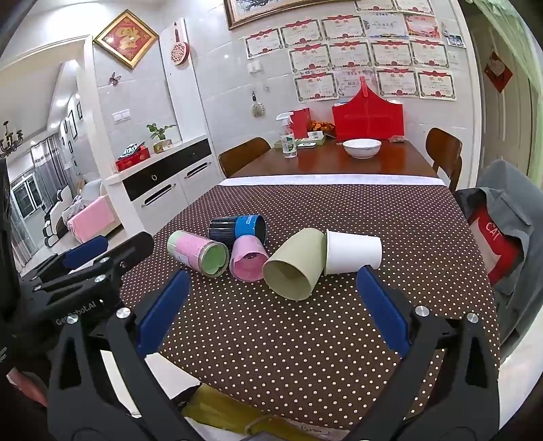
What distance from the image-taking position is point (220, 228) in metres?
0.42

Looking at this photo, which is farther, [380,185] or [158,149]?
[158,149]

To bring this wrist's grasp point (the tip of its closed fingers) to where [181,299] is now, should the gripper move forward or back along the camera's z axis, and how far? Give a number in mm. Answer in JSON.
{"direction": "back", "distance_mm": 31}

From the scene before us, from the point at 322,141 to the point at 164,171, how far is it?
107.0 cm

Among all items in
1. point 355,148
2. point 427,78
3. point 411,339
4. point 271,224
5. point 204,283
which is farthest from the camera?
point 427,78

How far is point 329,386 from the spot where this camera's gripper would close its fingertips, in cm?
17.8

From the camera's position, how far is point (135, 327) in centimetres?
6.2

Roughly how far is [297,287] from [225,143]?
1607 millimetres

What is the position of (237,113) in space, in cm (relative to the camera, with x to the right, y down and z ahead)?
(-27.6, -75.8, 150.2)

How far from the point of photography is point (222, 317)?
289mm

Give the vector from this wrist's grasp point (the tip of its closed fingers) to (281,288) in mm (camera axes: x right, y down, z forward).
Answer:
(13, 86, 182)

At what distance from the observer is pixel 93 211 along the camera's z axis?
2.05 meters

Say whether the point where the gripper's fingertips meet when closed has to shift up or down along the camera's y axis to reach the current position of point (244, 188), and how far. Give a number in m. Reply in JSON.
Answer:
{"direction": "up", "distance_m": 0.112}

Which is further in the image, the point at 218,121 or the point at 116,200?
the point at 218,121

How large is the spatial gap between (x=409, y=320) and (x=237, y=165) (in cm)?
110.7

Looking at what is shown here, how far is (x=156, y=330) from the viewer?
0.232ft

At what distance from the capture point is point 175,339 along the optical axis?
25.4 centimetres

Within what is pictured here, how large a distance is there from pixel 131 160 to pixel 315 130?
1.24 metres

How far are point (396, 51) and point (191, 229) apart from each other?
1.46m

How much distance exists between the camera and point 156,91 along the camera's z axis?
1463mm

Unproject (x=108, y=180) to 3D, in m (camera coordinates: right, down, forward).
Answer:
(-1.146, -0.208, 1.121)

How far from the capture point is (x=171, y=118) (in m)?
1.68

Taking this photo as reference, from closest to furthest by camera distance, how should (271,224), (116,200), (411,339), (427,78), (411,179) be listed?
(411,339) → (271,224) → (411,179) → (427,78) → (116,200)

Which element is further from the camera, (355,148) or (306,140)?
(306,140)

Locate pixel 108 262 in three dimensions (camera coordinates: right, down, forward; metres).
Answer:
(-0.096, 0.031, 0.091)

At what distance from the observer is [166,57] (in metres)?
1.39

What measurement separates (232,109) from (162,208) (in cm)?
92.3
